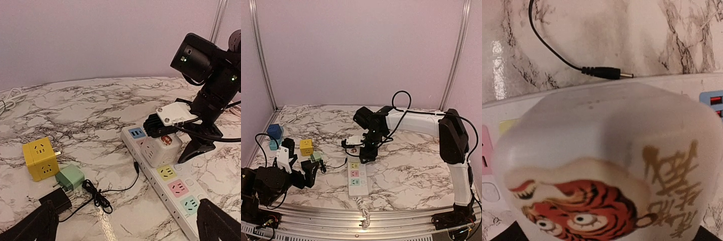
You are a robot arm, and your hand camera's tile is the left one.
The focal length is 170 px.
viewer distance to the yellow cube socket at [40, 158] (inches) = 11.0
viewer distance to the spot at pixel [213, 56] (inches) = 8.7
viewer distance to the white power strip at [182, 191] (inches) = 11.3
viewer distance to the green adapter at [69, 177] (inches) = 11.7
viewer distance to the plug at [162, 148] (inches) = 11.5
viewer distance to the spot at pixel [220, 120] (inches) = 21.7
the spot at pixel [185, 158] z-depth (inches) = 12.1
